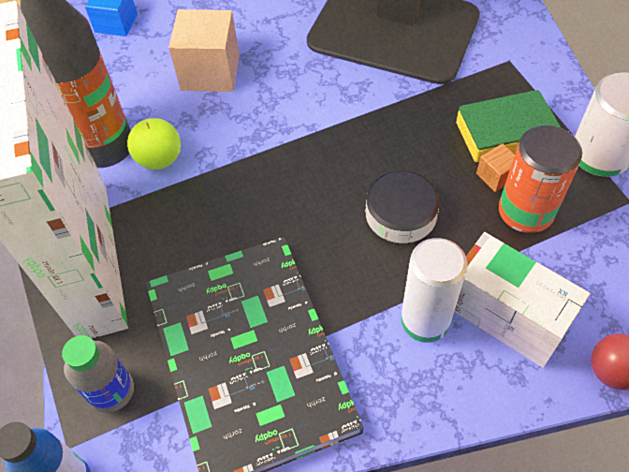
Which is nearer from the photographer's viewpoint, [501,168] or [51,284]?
[51,284]

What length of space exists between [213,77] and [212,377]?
1.372 ft

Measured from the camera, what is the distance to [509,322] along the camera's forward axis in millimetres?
706

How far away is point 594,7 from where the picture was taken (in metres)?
2.342

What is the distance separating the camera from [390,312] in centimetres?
77.0

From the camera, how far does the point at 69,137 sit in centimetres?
72.2

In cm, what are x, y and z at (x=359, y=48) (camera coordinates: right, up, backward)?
(6.4, 26.2, -97.7)

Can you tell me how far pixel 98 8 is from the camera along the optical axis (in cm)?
98.3

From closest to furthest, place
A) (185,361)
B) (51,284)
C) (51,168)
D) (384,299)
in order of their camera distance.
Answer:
1. (51,168)
2. (51,284)
3. (185,361)
4. (384,299)

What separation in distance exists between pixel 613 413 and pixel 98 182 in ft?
2.042

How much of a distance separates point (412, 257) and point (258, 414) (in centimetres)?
21.7

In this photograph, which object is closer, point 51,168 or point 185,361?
point 51,168

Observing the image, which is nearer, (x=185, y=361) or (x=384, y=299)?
(x=185, y=361)

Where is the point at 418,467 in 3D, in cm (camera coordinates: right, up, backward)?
(23.3, -51.7, -155.8)

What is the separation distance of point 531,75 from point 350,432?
0.559 meters

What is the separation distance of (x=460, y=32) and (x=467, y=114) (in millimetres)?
175

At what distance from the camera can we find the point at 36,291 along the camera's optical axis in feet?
2.622

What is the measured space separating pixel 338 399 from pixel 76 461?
0.252 meters

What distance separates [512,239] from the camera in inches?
32.06

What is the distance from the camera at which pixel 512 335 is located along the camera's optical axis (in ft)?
2.366

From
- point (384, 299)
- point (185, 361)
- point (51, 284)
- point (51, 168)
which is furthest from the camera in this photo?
point (384, 299)

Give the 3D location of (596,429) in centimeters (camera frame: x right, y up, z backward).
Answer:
(64.6, -44.2, -158.8)

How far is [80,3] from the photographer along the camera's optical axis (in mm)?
1062
